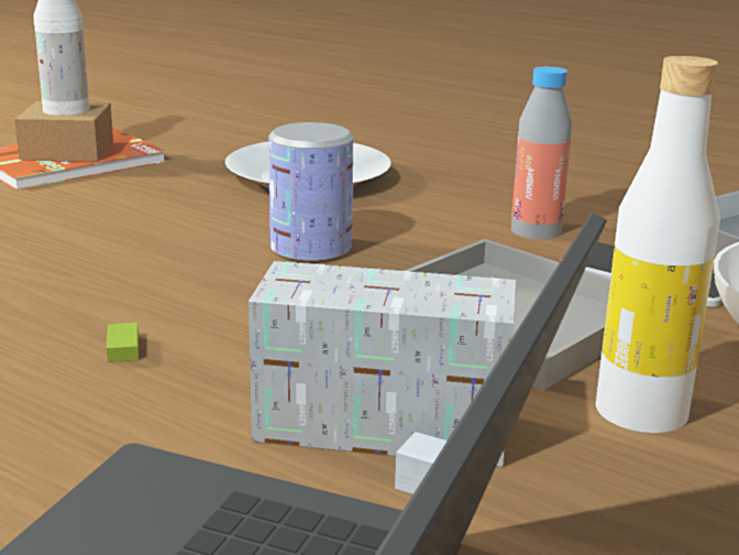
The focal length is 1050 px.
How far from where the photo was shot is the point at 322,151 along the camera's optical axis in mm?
885

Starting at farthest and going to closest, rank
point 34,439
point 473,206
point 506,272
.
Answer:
1. point 473,206
2. point 506,272
3. point 34,439

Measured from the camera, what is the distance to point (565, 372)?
0.74 metres

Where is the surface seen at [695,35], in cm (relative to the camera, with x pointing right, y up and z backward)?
(65.3, 48.3, -210.0)

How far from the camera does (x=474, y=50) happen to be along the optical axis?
74.87 inches

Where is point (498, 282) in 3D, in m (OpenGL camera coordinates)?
(0.080, -0.003, -0.645)

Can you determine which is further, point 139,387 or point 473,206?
point 473,206

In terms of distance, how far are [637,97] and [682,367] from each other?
99.2cm

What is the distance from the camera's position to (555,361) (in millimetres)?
720

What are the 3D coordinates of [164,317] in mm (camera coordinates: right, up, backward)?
(-160, -31, -814)

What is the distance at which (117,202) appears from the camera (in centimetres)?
106.8

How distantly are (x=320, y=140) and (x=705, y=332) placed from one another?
1.145ft

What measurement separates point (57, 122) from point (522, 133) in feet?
1.67

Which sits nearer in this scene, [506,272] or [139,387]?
[139,387]

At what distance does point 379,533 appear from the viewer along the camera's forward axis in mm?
545

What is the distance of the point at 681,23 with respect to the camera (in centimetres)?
224.2

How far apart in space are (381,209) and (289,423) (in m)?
0.46

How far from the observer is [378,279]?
2.118ft

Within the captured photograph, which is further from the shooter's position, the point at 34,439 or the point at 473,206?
the point at 473,206

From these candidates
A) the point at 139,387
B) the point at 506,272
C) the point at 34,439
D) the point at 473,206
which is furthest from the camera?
the point at 473,206

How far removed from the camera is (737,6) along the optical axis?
251.4 centimetres

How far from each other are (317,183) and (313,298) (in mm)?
294

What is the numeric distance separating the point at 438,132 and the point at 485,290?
74.6 cm
